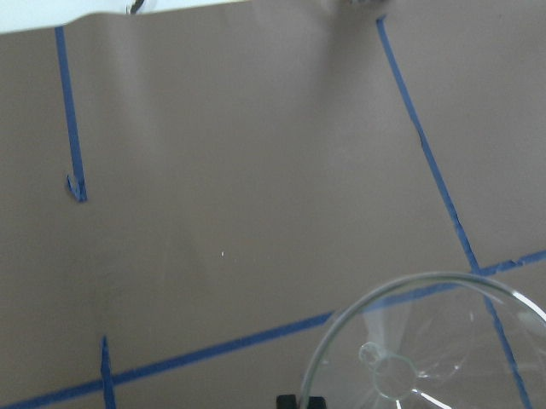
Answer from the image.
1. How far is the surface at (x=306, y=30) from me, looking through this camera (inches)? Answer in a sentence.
The surface at (x=306, y=30) appears at a camera distance of 20.1 inches.
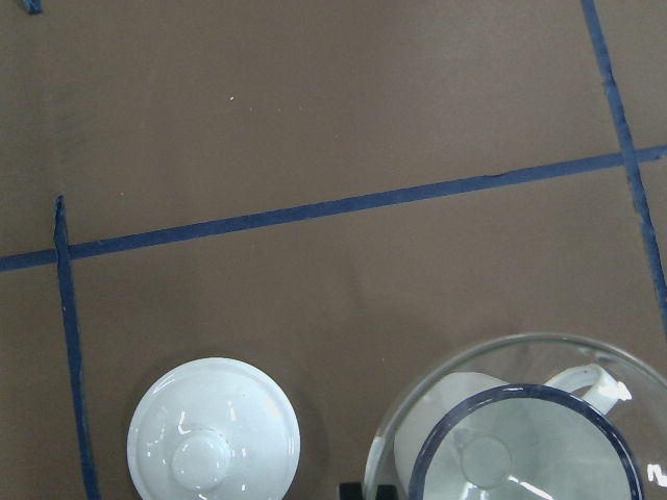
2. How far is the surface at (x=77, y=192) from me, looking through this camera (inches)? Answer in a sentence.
The surface at (x=77, y=192) appears at a camera distance of 13.0 inches.
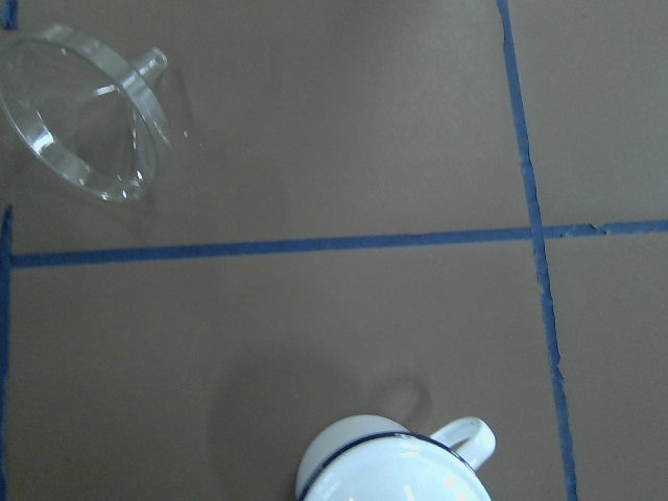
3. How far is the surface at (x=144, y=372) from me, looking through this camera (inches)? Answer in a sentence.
The surface at (x=144, y=372) appears at a camera distance of 13.4 inches.
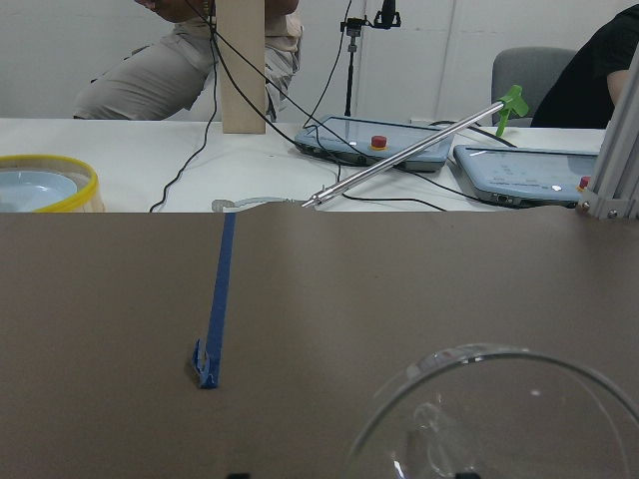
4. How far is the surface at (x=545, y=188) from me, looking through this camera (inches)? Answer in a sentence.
The surface at (x=545, y=188) appears at a camera distance of 26.9 inches.
